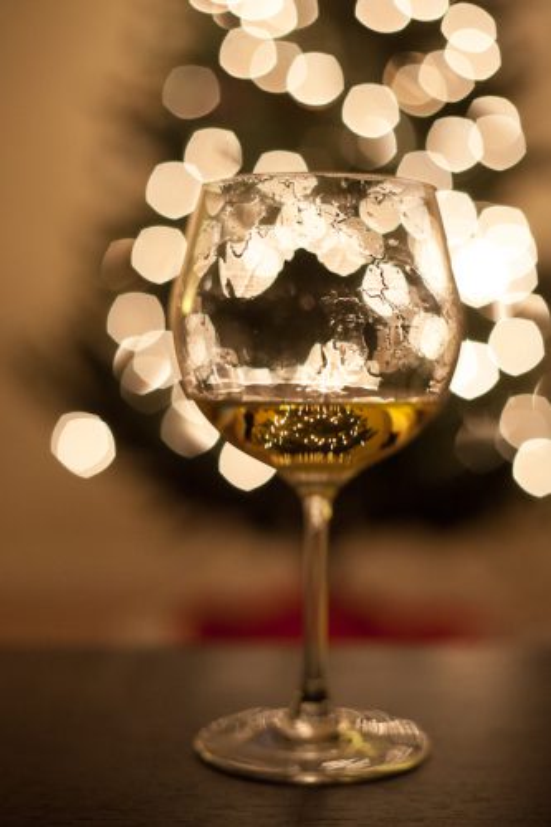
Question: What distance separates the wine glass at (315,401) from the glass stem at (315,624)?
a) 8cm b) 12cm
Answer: a)

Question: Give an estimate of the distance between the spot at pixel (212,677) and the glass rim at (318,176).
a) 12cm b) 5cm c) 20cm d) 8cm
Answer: c)

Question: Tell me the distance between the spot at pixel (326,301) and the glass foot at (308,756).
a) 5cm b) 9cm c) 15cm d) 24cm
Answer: c)

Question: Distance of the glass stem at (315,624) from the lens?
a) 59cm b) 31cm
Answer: a)

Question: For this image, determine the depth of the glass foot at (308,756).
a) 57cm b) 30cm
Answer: a)

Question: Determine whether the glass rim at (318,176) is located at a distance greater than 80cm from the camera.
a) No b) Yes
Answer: a)

